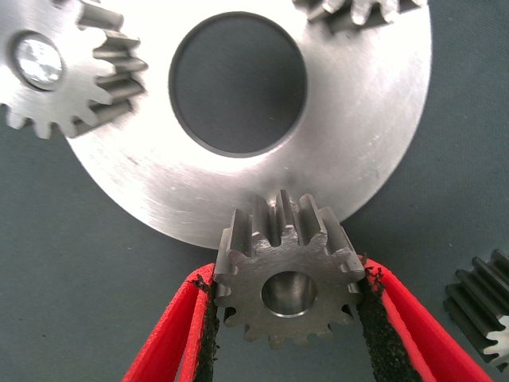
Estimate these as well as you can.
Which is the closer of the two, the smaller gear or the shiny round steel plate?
The smaller gear.

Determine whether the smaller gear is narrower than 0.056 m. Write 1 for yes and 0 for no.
1

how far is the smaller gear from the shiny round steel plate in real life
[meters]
0.065 m.

